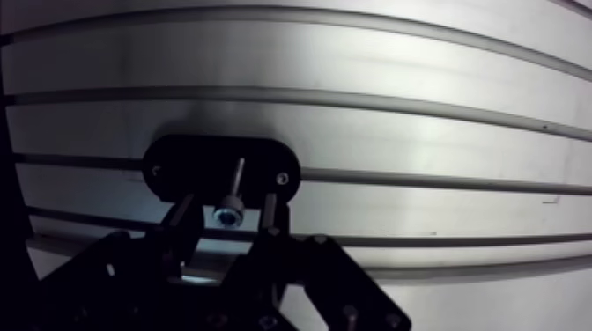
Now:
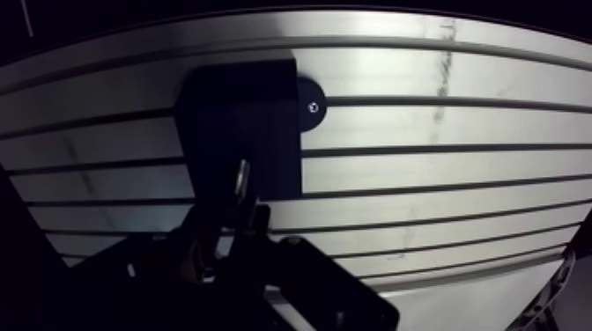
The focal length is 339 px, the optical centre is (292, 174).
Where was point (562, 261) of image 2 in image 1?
out of view
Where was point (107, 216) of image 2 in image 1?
[126, 48]
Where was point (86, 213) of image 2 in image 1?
[91, 45]
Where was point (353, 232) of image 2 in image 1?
[517, 134]
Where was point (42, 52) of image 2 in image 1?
out of view
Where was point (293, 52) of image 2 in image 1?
out of view
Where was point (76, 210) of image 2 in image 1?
[75, 41]
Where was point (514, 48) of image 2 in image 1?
out of view
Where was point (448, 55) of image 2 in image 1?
out of view
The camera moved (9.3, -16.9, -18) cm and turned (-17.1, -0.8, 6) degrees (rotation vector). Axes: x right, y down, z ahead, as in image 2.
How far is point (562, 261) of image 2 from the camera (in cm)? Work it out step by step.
Same point in image 1: out of view, so can't triangulate
Depth by eye ≈ 43.0 cm
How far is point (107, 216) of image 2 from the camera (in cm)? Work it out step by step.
Same point in image 1: (126, 48)
Lens distortion: too large to triangulate
Depth by eye ≈ 33.9 cm
